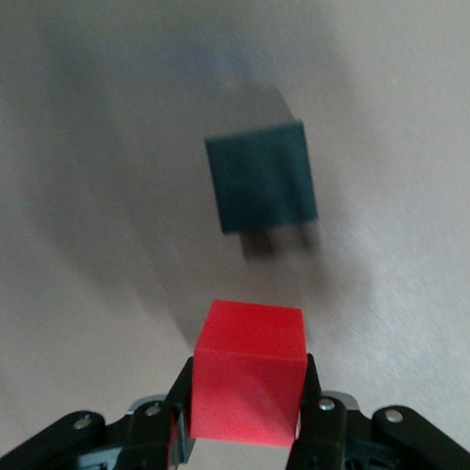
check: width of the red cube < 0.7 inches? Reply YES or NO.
NO

